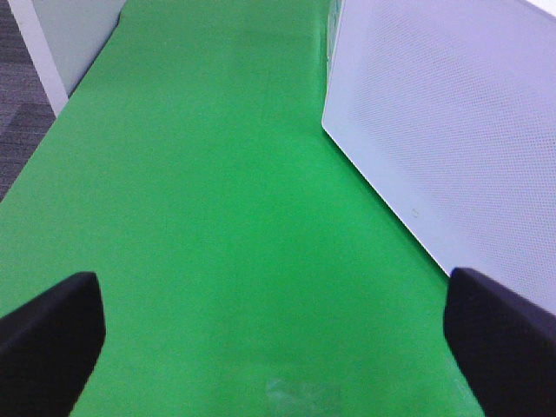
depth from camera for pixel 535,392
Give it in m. 0.085 metres.
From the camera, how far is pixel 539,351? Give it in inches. 3.3 inches.
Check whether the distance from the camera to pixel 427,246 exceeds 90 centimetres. No.
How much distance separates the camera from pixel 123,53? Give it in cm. 68.2 centimetres.
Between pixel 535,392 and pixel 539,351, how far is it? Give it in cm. 0.9 centimetres.
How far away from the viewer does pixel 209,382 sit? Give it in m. 0.350 metres.
